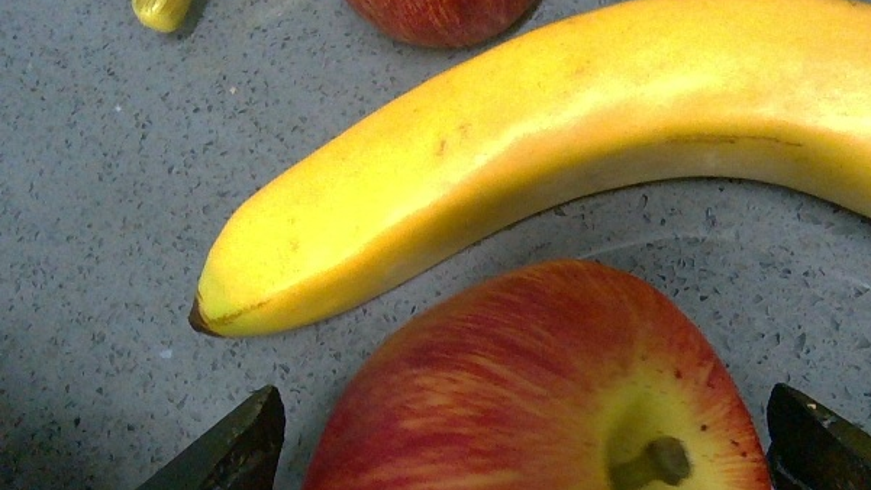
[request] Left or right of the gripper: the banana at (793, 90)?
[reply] That's right.
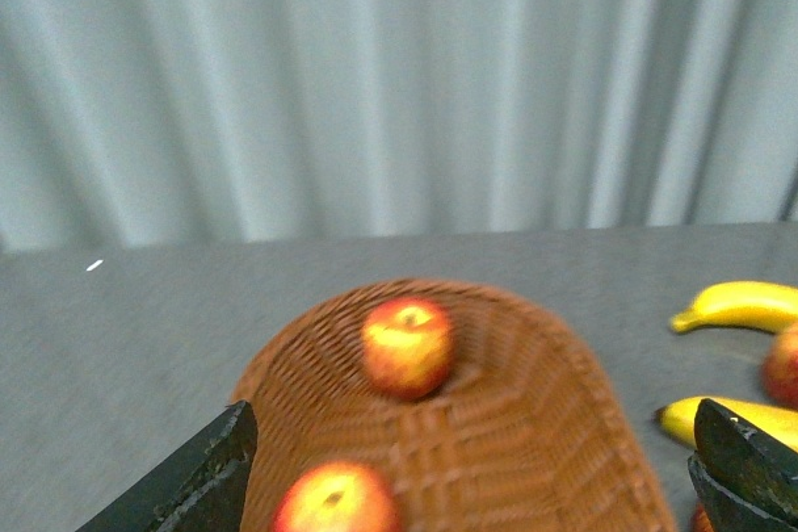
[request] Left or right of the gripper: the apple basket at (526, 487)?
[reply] That's right.
